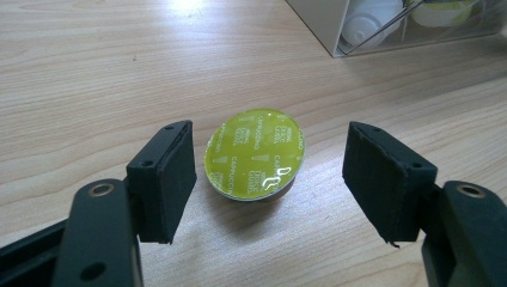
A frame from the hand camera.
[INFO] the yellow-green capsule lid at pixel 256,145 camera range (centimetres): 12.4
[INFO] the yellow-green capsule lid at pixel 256,145 grasp width (centimetres): 4.5
